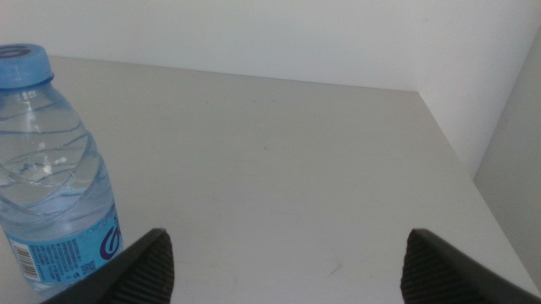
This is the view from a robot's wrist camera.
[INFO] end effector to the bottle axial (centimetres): 8.5
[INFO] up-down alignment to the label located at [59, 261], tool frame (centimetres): 6.7 down
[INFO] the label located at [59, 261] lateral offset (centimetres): 13.0 to the left
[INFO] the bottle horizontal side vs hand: left
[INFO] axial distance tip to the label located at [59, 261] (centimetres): 8.9
